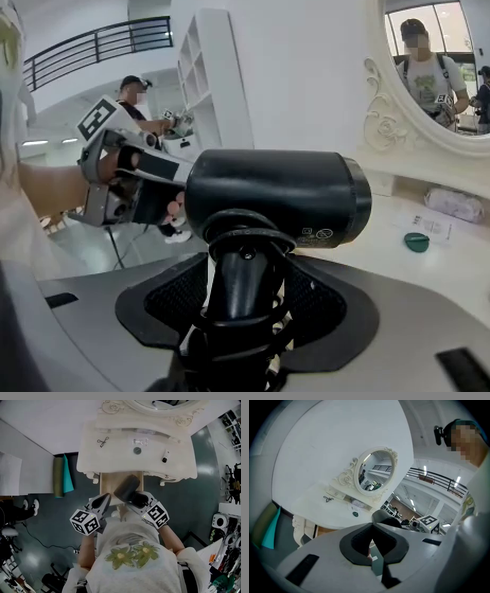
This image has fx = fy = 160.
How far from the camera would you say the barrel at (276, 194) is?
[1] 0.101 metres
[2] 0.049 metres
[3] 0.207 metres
1
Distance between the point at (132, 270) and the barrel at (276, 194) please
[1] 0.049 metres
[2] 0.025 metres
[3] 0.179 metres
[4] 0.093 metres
4
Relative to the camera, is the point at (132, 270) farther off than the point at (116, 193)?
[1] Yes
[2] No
2
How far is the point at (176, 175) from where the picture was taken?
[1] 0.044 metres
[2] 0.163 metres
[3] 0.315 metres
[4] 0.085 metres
2
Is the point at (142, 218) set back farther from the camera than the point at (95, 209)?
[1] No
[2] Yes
2
